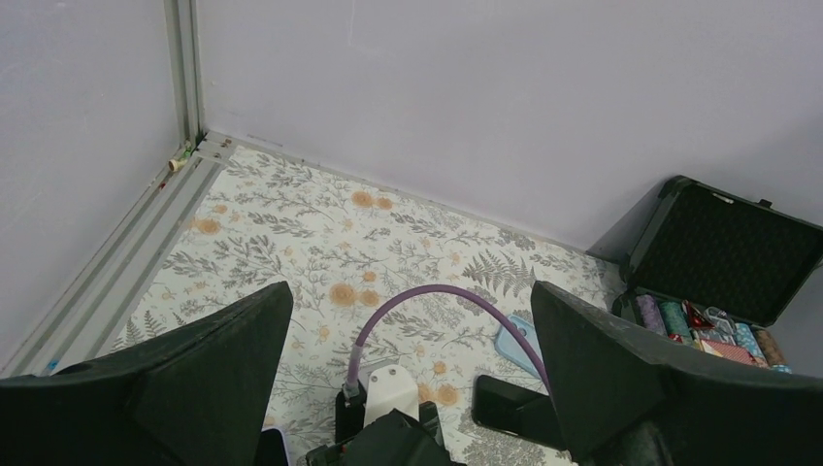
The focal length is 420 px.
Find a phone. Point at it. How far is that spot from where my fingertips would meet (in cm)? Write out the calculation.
Where the fingertips would meet: pixel (407, 290), depth ≈ 14.9 cm
Phone: pixel (512, 410), depth ≈ 58.0 cm
Ahead = object depth - fingertip depth = 58.0 - 14.9 = 43.1 cm
Right of the fingertips ≈ 14.1 cm
Down from the fingertips ≈ 22.2 cm
Straight-line distance = √(ahead² + right² + down²) = √(43.1² + 14.1² + 22.2²) = 50.5 cm
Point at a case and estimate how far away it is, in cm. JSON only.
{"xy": [727, 256], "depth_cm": 74.3}
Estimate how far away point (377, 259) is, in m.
0.676
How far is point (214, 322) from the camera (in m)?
0.102
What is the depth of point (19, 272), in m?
0.451
